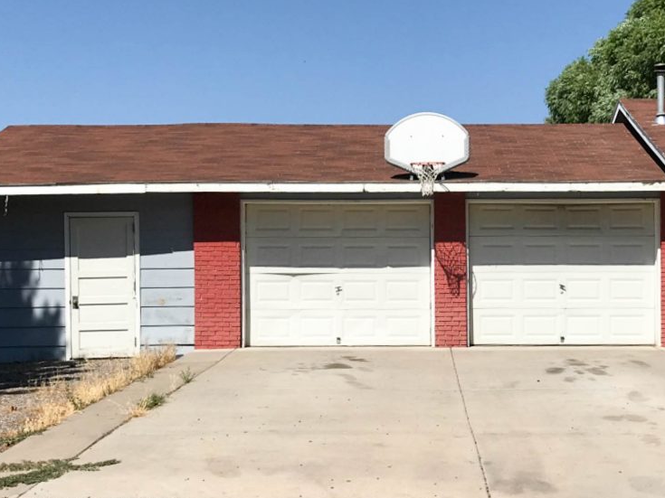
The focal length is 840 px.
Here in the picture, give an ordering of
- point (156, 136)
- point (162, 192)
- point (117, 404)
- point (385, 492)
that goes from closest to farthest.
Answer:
point (385, 492)
point (117, 404)
point (162, 192)
point (156, 136)

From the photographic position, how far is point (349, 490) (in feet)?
18.5

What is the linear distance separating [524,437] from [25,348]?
9.11 m

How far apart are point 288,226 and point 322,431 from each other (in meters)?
6.29

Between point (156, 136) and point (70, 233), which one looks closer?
point (70, 233)

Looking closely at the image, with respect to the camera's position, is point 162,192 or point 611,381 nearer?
point 611,381

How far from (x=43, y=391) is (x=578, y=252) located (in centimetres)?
816

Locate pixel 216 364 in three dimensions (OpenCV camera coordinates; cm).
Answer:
(-159, 159, 1147)

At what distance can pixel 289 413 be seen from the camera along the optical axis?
822cm

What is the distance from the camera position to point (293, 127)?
654 inches

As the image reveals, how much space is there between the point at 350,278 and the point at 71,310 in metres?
4.46

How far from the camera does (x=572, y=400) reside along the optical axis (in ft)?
28.4

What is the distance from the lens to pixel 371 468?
20.3 feet

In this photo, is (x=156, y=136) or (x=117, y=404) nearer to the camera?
(x=117, y=404)

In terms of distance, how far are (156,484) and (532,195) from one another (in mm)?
8775

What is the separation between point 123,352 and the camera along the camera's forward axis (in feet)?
43.7

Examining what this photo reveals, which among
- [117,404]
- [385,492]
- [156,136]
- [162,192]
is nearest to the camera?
[385,492]

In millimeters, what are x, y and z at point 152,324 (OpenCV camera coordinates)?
(-2839, 1187, 13226)

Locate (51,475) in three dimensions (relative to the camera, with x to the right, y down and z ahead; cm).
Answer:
(-201, 162, 596)

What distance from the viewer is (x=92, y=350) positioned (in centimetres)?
1337

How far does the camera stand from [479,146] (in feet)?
48.4

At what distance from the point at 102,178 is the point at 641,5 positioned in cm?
2566

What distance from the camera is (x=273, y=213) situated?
43.7 feet
